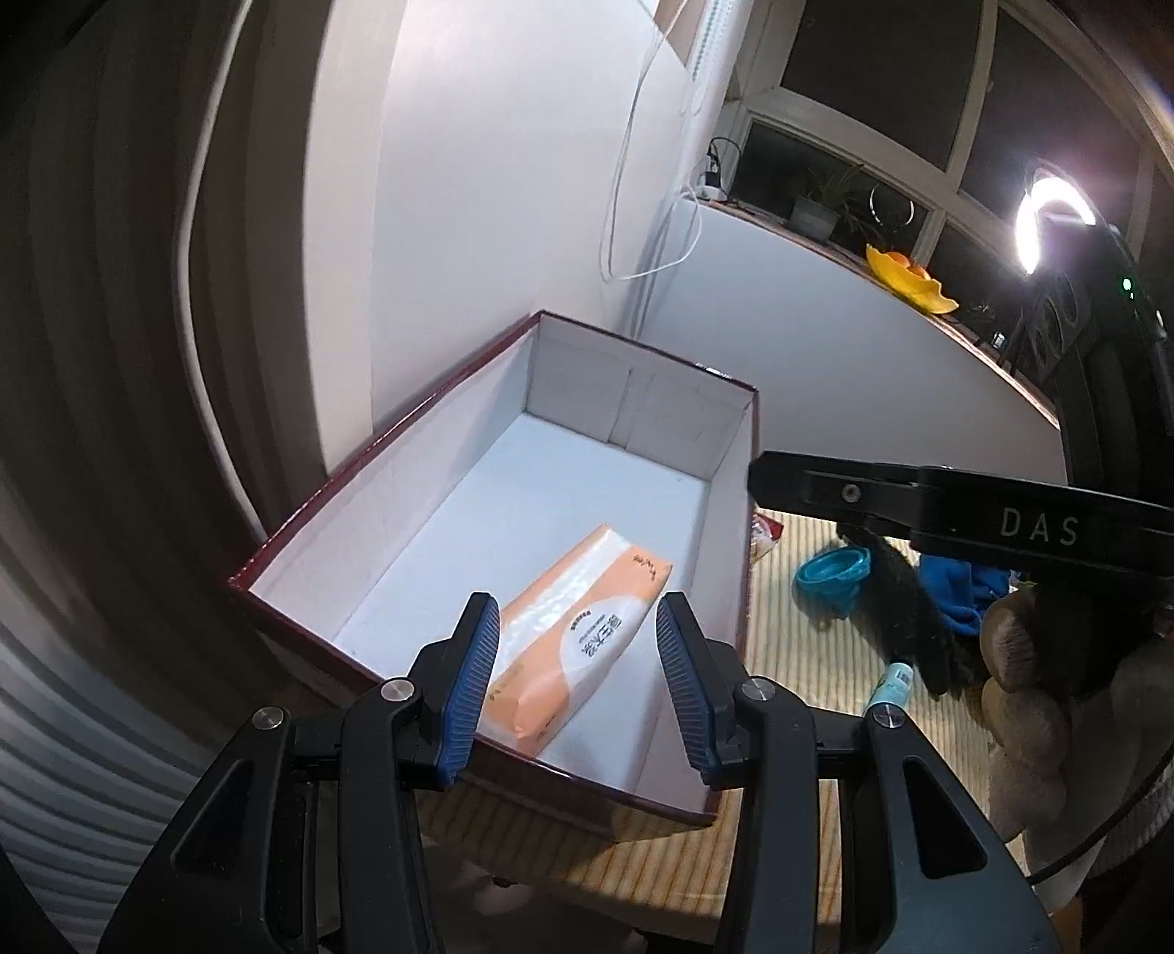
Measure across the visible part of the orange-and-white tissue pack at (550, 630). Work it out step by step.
True size ≈ 4.6 cm
Edge pixels: (511, 602), (607, 671)
Apparent size = √((607 - 511)² + (671 - 602)²) = 118 px
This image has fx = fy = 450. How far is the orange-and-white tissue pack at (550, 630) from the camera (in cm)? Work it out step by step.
Distance from the camera = focal length · true size / apparent size = 450 · 4.6 / 118 = 17.5 cm
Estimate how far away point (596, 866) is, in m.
0.16
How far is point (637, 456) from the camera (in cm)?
40.4
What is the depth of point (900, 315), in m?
0.57
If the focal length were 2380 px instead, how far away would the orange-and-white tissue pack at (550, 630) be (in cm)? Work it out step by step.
Distance from the camera = focal length · true size / apparent size = 2380 · 4.6 / 118 = 92.8 cm
